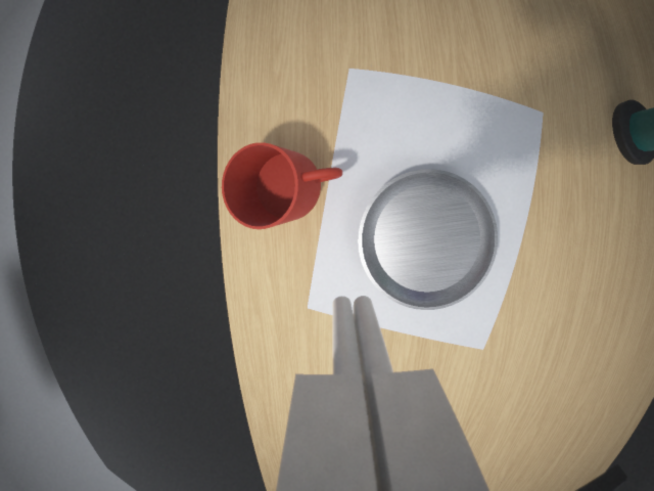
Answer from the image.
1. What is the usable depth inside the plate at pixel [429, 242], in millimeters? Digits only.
16
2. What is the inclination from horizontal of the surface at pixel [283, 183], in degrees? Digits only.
0
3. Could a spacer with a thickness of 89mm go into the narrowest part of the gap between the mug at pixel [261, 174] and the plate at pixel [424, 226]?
Nope
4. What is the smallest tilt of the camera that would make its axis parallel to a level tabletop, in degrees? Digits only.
72
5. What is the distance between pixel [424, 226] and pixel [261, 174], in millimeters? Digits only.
212
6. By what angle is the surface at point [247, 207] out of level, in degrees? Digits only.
90
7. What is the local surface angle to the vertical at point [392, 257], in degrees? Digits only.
90
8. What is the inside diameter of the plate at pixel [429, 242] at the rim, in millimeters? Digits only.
153
